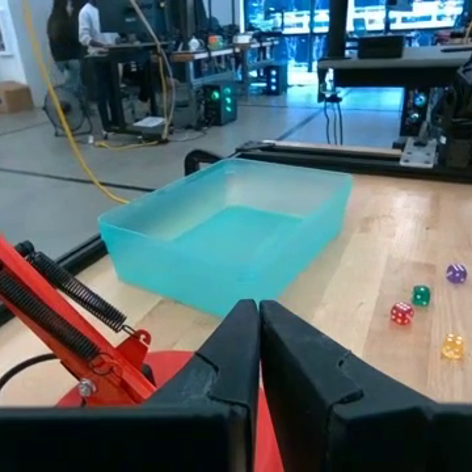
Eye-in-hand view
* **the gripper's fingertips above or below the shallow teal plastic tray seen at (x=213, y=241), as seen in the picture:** below
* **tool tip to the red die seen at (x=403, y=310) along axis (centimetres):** 21.9
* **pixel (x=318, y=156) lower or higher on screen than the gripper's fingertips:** higher
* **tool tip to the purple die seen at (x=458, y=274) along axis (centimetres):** 27.6
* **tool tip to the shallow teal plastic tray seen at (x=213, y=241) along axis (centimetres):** 38.6
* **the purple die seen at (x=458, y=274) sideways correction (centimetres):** 22.0 to the right
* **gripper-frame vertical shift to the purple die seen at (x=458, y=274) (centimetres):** 11.5 down
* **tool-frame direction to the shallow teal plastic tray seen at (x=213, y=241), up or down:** down
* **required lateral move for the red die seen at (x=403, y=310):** right
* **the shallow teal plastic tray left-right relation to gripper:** left
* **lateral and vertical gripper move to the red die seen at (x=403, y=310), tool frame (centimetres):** 14.5 to the right / 12.2 down
